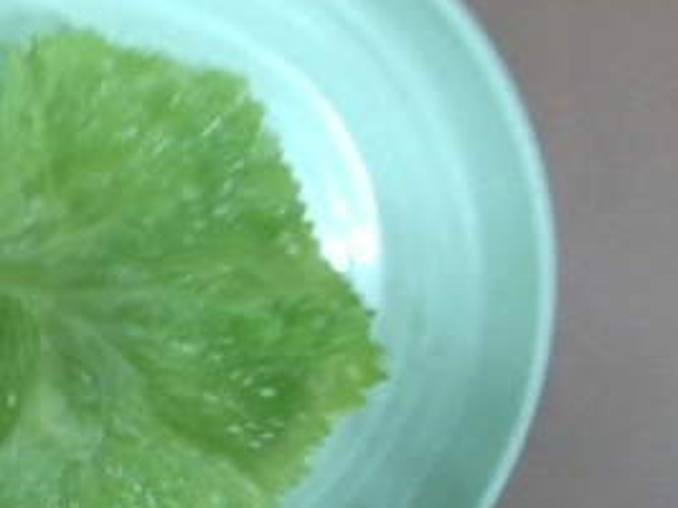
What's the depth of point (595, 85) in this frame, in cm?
25.6

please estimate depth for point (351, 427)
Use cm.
24.8

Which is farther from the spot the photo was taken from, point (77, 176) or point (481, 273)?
point (481, 273)

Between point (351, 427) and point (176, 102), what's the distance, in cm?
9.2

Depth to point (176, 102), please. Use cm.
21.0

